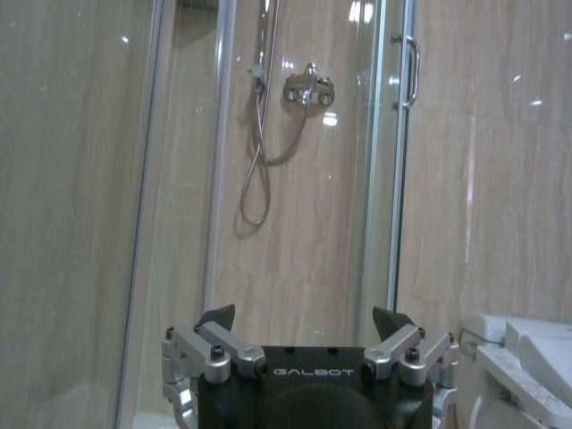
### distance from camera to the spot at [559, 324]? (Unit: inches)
34.5 in.

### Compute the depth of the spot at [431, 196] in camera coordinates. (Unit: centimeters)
107.9 cm.

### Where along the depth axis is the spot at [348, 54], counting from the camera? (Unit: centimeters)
112.7 cm.

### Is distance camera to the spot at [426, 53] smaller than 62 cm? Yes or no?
No.

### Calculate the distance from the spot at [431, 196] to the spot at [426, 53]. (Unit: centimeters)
41.1 cm.

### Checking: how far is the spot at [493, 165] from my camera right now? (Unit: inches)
42.7 in.

